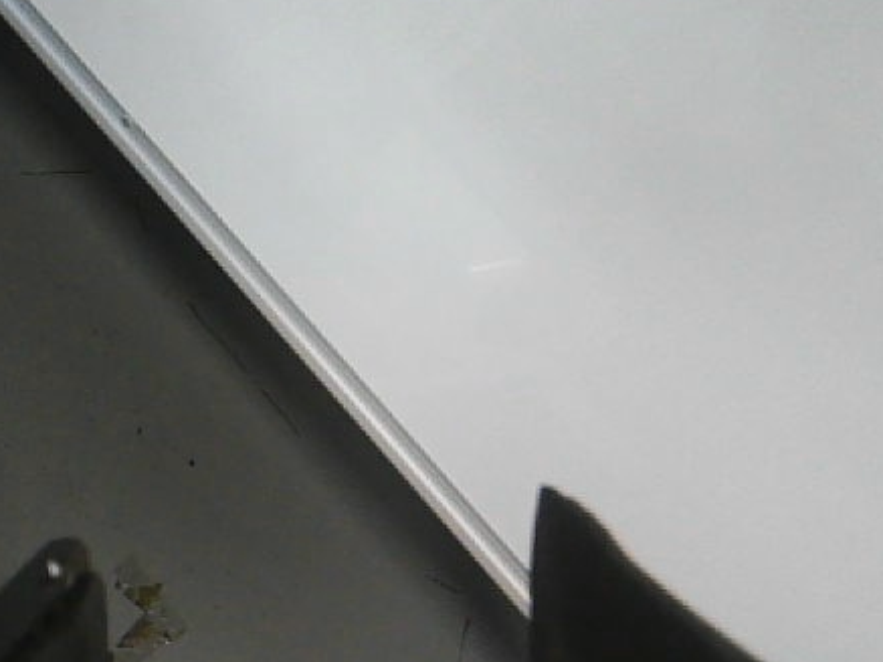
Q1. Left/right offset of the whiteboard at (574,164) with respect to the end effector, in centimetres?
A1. From here, 9 cm to the right.

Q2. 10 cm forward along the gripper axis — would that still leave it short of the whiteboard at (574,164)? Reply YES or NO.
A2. YES

